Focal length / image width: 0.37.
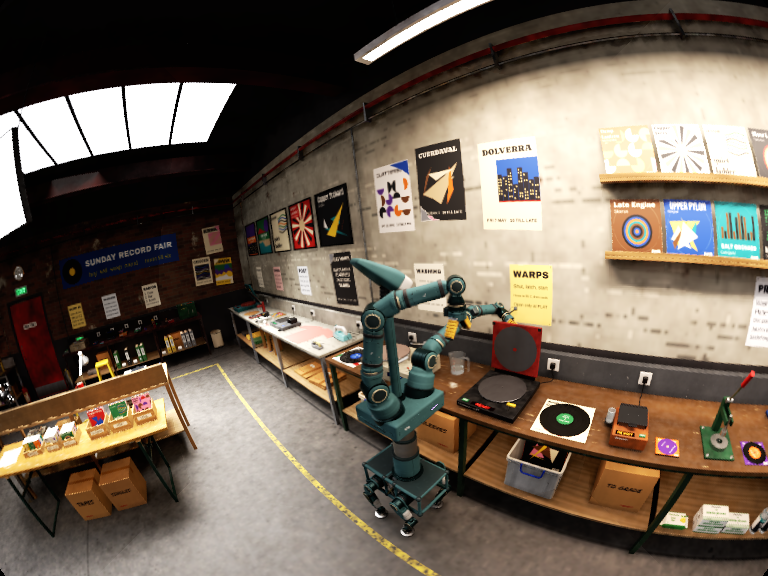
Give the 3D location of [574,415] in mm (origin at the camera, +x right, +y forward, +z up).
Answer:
(1047, 1225, -701)

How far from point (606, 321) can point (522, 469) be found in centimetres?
102.7

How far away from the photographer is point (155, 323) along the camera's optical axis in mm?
4684

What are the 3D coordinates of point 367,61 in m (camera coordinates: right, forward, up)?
(-0.092, 1.249, 1.262)

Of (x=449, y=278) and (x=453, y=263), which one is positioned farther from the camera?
(x=453, y=263)

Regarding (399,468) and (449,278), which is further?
(399,468)

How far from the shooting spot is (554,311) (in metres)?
1.615

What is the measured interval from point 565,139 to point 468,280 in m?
1.202

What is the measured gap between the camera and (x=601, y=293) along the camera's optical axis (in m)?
1.365

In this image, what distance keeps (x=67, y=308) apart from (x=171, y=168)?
12.376ft

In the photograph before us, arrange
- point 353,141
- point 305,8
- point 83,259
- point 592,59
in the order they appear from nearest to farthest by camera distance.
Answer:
point 592,59
point 305,8
point 353,141
point 83,259

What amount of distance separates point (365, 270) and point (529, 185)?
3.896 feet

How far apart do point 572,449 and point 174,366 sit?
20.629ft

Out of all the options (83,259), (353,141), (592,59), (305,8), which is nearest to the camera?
(592,59)

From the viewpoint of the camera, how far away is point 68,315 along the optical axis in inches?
128.13

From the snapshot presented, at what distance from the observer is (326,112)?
9.120 ft

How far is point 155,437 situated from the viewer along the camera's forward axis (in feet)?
6.685

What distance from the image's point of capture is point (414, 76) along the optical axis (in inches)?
74.75

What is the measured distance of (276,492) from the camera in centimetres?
185.2

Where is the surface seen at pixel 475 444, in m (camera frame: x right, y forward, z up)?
(0.707, 1.913, -1.209)

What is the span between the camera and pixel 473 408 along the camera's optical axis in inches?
58.72

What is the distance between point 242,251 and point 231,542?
5.665 metres

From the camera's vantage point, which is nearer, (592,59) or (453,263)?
(592,59)
